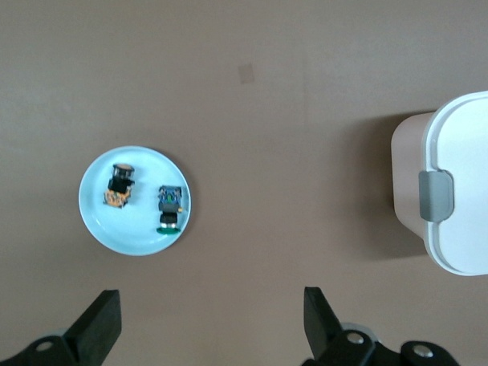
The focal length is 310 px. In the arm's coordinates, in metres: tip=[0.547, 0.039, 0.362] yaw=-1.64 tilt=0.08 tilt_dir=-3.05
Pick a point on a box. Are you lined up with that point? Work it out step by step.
Box: pixel (456, 197)
Going straight down, the gripper lands at: (224, 176)
Error right in the picture ≈ 0.292 m
Error up in the picture ≈ -0.009 m
Picture right, in the arm's axes = (cos(yaw), sin(yaw)) = (cos(-1.64), sin(-1.64)) = (-0.069, -0.998)
Picture up, in the arm's axes = (-sin(yaw), cos(yaw)) = (0.998, -0.069)
Move = error right × picture right + error up × picture up = 0.292 × (-0.069, -0.998) + (-0.009) × (0.998, -0.069) = (-0.029, -0.291) m
New position = tip + move = (0.547, 0.039) + (-0.029, -0.291) = (0.518, -0.252) m
Length of the move = √((-0.029)² + (-0.291)²) = 0.292 m
Lined up (within 0.02 m)? 0.292 ≥ 0.02, so no
